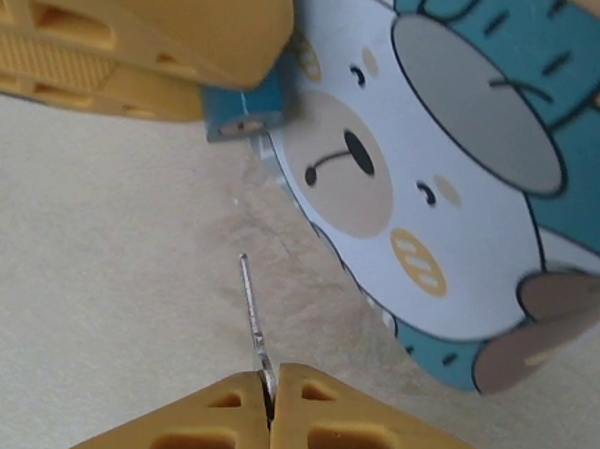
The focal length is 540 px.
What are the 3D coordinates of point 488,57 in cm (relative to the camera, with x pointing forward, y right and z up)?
(6.3, 2.2, 1.9)

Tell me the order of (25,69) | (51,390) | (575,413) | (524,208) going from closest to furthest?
(524,208) → (25,69) → (575,413) → (51,390)

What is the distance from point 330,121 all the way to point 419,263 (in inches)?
1.14

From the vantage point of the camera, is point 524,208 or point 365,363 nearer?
point 524,208

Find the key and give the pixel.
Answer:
[251, 313]

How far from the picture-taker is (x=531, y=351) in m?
0.076

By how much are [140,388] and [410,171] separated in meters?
0.119

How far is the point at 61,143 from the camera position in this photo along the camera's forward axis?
207 mm

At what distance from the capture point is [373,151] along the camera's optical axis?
0.086 m

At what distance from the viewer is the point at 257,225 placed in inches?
7.08

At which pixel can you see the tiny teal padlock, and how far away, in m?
(241, 118), 0.090 m

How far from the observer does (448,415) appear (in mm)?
148

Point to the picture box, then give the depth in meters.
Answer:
(439, 148), 0.073 meters

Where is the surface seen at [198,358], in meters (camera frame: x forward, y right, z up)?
(0.163, -0.031, -0.040)

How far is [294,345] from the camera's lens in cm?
16.1

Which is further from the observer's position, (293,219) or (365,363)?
(293,219)

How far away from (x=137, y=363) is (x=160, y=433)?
3.94 inches

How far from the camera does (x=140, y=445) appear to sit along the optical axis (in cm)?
6.8

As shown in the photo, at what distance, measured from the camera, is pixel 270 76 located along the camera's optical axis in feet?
0.291

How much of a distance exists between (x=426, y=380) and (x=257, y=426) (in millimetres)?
90
